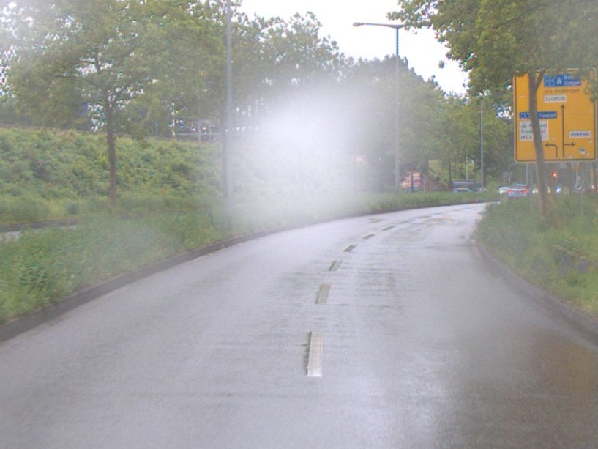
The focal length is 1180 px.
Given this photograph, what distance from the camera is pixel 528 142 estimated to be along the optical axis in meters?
41.6

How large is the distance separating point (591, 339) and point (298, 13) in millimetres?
68644

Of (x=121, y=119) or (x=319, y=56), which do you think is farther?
(x=319, y=56)

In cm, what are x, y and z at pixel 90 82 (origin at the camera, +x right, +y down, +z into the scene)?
(-900, -584, 5108)

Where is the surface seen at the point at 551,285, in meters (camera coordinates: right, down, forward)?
(3.54, 0.81, 16.48)

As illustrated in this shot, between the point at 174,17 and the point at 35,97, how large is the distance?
7.50 meters

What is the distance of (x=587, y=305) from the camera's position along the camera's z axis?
13987 mm

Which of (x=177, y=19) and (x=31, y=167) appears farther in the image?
(x=31, y=167)

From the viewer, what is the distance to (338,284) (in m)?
18.3

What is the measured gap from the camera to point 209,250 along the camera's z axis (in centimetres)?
2574

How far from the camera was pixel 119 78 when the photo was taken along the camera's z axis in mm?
47202

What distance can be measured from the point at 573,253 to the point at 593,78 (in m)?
22.8

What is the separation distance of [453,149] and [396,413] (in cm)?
3458

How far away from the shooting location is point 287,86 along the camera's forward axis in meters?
67.0

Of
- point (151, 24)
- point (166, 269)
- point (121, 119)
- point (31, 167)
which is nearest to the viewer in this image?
point (166, 269)

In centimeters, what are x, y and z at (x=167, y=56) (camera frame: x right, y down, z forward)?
(-513, -625, 4601)

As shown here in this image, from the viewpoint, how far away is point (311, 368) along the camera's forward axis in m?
9.95

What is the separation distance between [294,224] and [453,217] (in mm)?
6554

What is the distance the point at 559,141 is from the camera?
135 ft

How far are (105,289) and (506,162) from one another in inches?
1082

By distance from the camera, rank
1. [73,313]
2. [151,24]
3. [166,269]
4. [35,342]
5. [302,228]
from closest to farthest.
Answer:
[35,342] < [73,313] < [166,269] < [302,228] < [151,24]

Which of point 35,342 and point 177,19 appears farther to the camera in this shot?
point 177,19

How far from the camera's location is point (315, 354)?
10.6m
